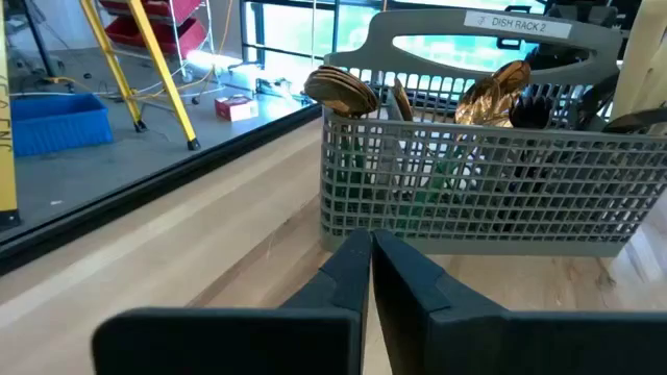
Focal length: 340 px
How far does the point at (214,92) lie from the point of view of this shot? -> 3.272 m
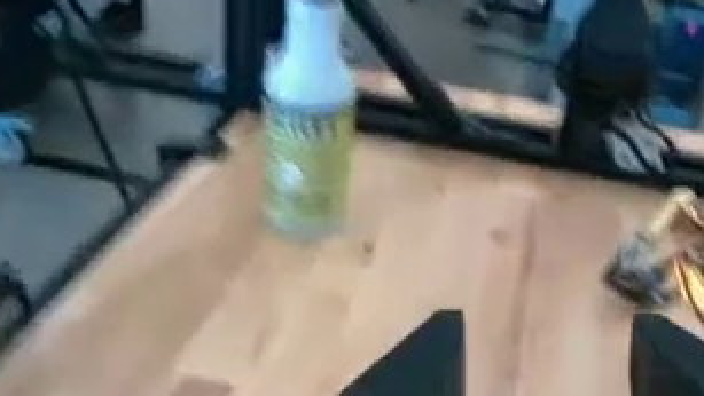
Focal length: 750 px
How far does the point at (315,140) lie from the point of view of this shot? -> 0.574 m
